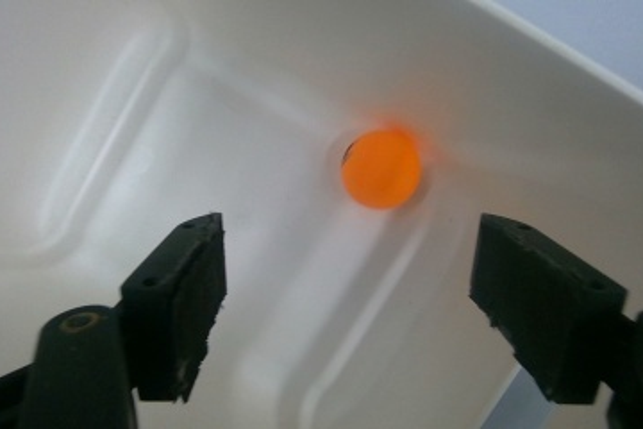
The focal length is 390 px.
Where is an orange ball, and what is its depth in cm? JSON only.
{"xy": [381, 168], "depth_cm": 20.2}
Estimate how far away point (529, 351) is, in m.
0.085
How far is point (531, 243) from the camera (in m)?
0.087
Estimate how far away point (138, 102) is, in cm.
23.3
